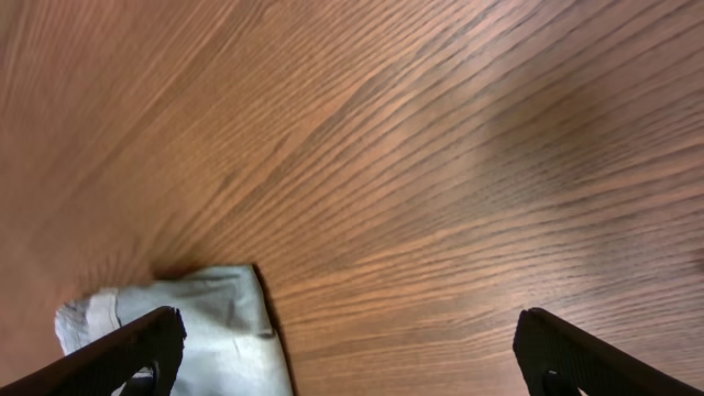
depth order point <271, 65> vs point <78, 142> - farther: Point <78, 142>
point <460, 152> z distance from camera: 23.7 centimetres
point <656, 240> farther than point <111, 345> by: 14.1 centimetres
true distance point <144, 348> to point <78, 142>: 42.4 centimetres
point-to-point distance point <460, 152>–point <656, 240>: 12.5 centimetres
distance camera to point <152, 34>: 30.5 centimetres
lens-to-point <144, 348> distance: 7.8 centimetres
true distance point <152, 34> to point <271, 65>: 12.3 centimetres
